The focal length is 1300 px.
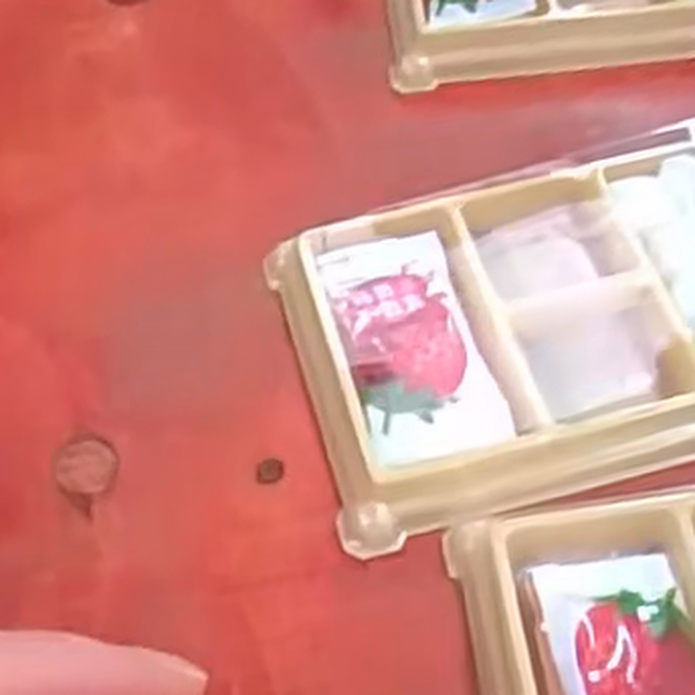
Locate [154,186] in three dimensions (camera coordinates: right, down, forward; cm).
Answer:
(-4.6, -3.8, 30.9)

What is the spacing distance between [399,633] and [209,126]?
0.461 feet

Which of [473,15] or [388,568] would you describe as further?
[473,15]

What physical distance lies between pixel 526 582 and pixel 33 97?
0.189 m

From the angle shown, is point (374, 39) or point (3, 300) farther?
point (374, 39)

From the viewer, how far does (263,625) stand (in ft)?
0.800

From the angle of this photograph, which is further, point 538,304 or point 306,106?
point 306,106

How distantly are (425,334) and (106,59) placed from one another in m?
0.137

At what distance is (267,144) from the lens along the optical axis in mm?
314

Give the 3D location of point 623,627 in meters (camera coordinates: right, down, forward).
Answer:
(0.048, 0.048, 0.223)

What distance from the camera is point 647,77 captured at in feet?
1.073

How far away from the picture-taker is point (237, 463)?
26.2 cm

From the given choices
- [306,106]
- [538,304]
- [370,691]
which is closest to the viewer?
[370,691]

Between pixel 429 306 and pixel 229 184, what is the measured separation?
0.224ft

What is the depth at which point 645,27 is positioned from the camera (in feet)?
1.073

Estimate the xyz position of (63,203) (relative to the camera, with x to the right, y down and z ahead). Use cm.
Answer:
(-6.8, -3.4, 31.1)

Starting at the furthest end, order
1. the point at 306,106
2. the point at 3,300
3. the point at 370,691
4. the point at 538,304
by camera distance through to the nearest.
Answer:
the point at 306,106, the point at 3,300, the point at 538,304, the point at 370,691

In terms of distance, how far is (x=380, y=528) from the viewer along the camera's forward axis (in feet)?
0.796

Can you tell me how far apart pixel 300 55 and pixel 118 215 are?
0.226 ft

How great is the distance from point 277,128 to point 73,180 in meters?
0.051

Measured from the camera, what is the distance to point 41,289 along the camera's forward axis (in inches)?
11.64

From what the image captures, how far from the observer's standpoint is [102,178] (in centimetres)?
31.4

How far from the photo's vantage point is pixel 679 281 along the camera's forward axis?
268mm
